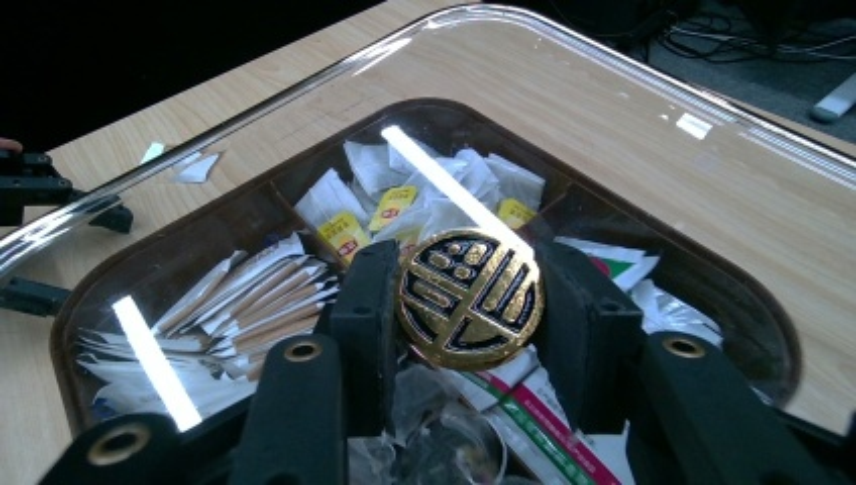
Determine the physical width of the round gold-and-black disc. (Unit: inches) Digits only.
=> 1.1
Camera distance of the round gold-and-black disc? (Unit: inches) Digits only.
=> 3.3
